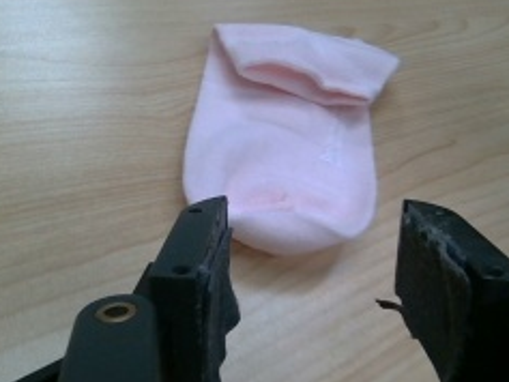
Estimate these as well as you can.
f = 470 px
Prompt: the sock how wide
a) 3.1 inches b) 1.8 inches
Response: a)

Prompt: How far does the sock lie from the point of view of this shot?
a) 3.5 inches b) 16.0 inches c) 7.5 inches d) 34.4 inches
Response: c)

